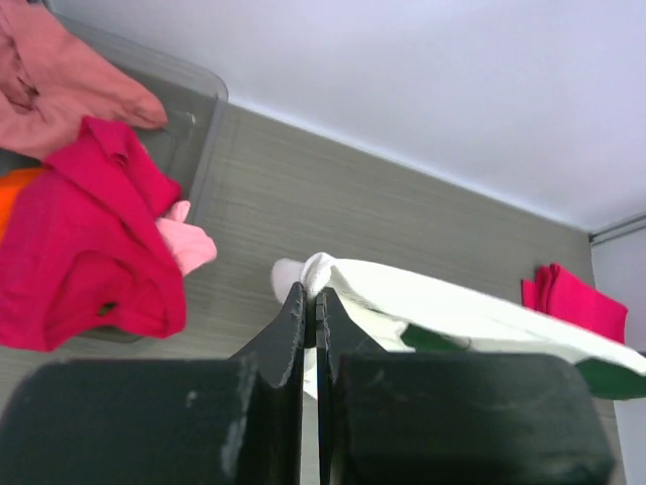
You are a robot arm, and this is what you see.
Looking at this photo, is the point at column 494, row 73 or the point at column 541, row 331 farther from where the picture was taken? point at column 494, row 73
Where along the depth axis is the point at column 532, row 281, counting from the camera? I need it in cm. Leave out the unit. 81.3
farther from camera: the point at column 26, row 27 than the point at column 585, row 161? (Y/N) N
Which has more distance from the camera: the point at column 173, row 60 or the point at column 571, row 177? point at column 571, row 177
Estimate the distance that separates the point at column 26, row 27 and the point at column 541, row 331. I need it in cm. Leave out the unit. 65.4
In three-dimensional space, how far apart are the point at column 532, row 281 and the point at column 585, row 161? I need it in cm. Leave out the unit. 25.2
